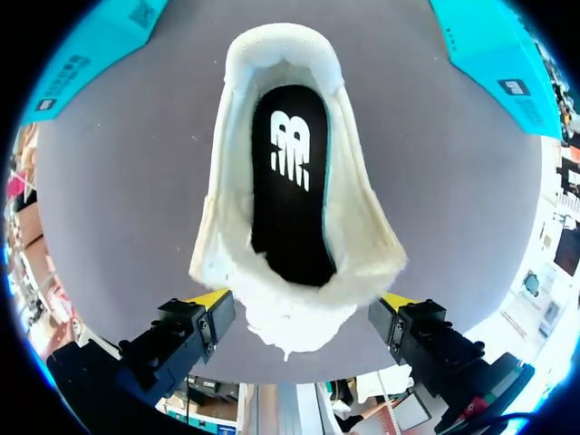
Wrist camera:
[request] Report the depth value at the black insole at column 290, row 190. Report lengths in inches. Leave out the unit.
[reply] 5.6
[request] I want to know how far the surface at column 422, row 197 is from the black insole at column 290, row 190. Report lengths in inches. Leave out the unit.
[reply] 6.5
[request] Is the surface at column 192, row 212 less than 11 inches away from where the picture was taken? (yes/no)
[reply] Yes.
